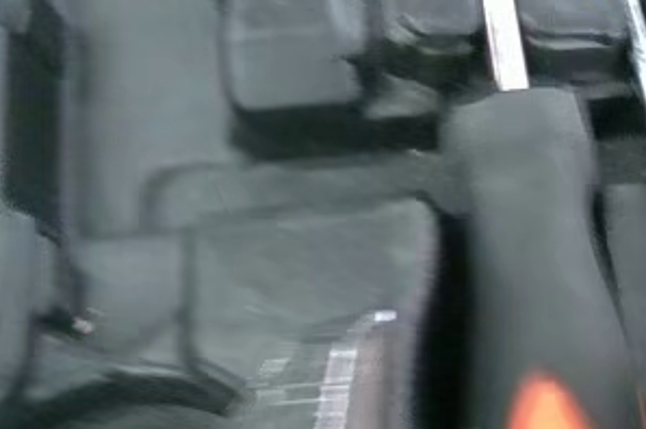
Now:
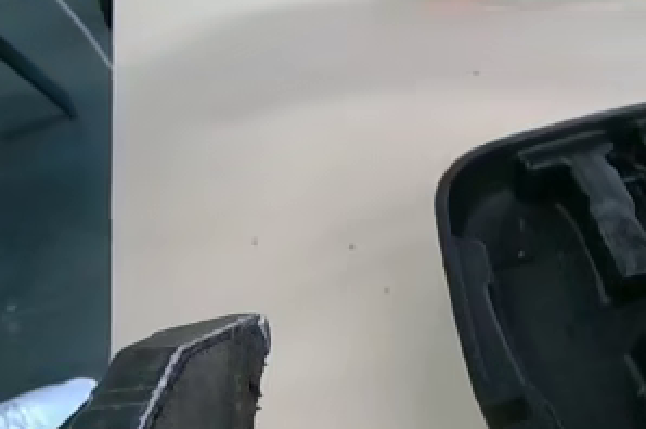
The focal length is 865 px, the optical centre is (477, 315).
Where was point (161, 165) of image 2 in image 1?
out of view
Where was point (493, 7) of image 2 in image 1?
out of view
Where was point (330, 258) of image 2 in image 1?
out of view
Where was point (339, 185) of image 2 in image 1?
out of view
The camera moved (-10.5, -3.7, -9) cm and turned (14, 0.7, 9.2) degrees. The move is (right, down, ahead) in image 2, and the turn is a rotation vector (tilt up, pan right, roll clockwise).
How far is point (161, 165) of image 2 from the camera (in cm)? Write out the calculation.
Match in image 1: out of view, so can't triangulate
Depth by eye ≈ 34.8 cm
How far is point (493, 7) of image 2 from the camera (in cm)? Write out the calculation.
Match in image 1: out of view, so can't triangulate
Depth by eye ≈ 40.4 cm
